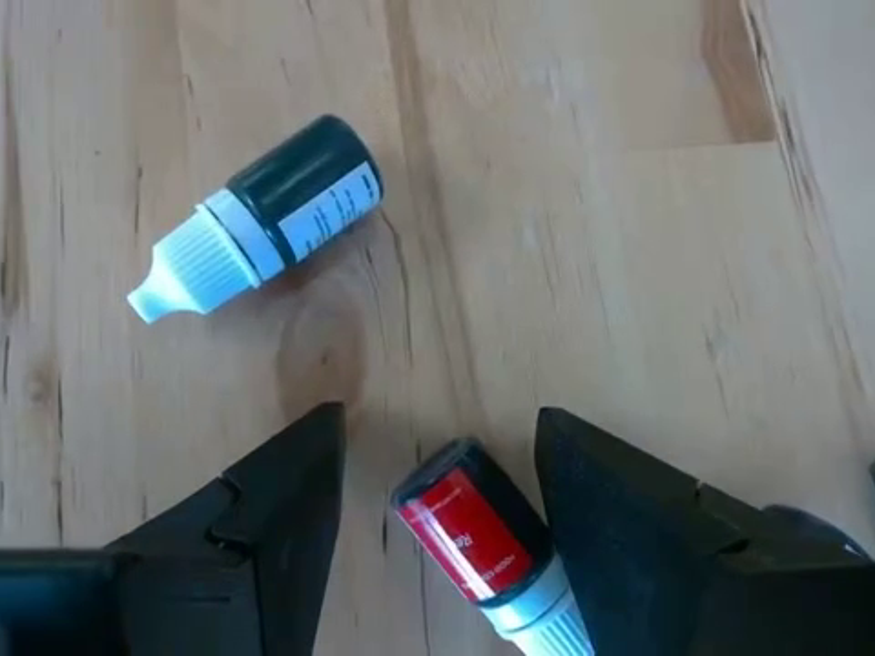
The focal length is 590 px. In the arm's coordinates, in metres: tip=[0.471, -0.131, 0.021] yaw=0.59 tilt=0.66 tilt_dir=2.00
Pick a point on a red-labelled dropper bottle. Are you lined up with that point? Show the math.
Red-labelled dropper bottle: at (471, 534)
Where the gripper would land if lowered vertically: (452, 435)
Gap right in the picture ≈ 0.001 m
Gap up in the picture ≈ -0.017 m
Picture right, in the arm's axes = (cos(yaw), sin(yaw)) = (cos(0.59), sin(0.59)) = (0.831, 0.556)
Picture up, in the arm's axes = (-sin(yaw), cos(yaw)) = (-0.556, 0.831)
Move = gap right · picture right + gap up · picture up = 0.001 · (0.831, 0.556) + (-0.017) · (-0.556, 0.831) = (0.010, -0.014) m
Goal = tip + move = (0.471, -0.131) + (0.010, -0.014) = (0.481, -0.145) m
Length of the move = √(0.010² + (-0.014)²) = 0.017 m
Lined up (within 0.02 m)? 0.017 < 0.02, so yes
